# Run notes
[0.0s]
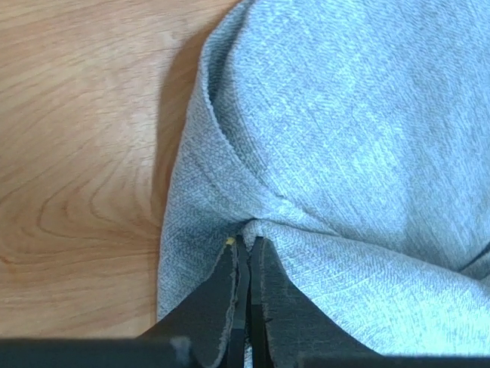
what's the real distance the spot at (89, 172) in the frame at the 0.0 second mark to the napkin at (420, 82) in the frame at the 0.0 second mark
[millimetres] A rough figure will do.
120
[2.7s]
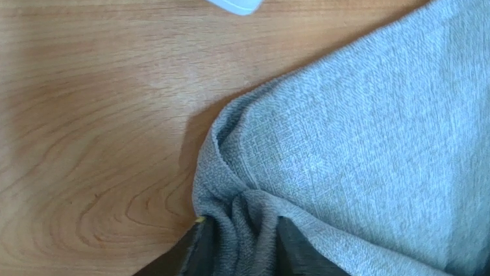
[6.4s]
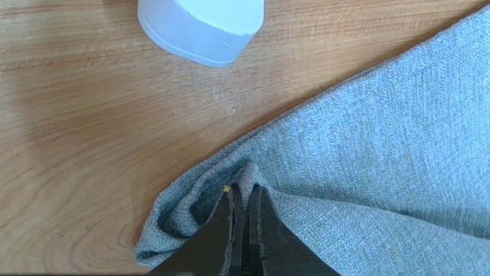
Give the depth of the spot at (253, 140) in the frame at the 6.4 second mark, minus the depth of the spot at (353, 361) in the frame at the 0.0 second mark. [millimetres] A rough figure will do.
120
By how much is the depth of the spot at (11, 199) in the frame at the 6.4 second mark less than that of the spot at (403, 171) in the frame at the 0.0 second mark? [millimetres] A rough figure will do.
54
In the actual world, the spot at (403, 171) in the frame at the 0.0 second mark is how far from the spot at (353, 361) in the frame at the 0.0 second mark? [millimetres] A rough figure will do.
160
